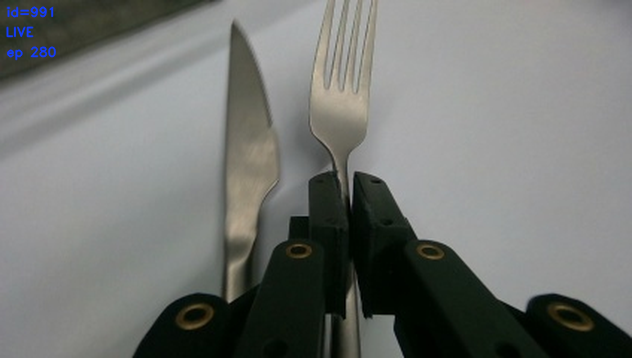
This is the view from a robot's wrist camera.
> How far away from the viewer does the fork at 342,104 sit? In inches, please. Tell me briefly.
Roughly 4.8 inches from the viewpoint.
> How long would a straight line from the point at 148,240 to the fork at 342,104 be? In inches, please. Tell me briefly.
~3.3 inches
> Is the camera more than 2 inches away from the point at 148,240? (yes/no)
yes
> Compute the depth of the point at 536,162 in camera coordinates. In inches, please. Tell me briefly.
Somewhere near 6.1 inches.
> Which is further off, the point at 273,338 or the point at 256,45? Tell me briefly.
The point at 256,45.
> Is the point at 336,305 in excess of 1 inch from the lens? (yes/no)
yes
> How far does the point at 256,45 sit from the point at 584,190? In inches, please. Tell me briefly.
Looks like 6.9 inches.
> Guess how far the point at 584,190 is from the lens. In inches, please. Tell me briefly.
Around 6.0 inches.
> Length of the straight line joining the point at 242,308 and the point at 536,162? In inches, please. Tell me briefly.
About 6.2 inches, straight-line.
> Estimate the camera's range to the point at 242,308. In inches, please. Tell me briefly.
Roughly 2.4 inches from the viewpoint.
